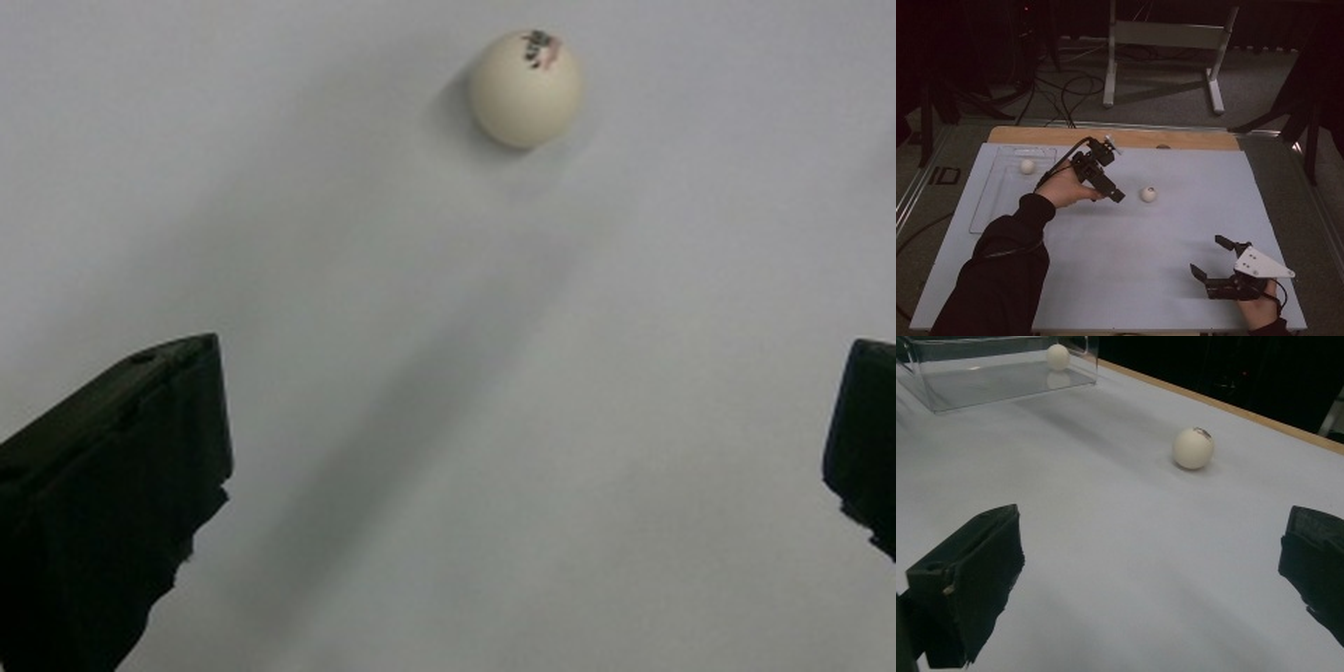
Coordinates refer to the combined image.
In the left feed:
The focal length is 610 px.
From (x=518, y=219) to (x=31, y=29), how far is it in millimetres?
197

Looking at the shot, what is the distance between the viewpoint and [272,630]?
0.676 feet

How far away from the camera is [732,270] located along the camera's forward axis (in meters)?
0.235

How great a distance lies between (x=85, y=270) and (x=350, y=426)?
4.35 inches

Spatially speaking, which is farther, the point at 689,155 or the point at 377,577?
the point at 689,155

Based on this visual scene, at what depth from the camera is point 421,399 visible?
0.221m

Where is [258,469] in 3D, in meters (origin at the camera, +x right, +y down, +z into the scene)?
(-0.066, 0.046, 0.214)

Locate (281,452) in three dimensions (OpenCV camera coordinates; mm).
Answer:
(-58, 41, 215)

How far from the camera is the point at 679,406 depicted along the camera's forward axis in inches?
8.87

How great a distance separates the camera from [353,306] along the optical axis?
224 mm

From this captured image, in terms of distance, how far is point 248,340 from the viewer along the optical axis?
0.220 meters

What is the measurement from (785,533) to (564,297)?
120 millimetres

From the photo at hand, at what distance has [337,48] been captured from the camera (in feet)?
0.785

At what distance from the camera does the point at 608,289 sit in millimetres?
231

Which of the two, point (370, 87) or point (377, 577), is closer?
point (377, 577)

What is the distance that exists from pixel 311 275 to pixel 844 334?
8.17 inches
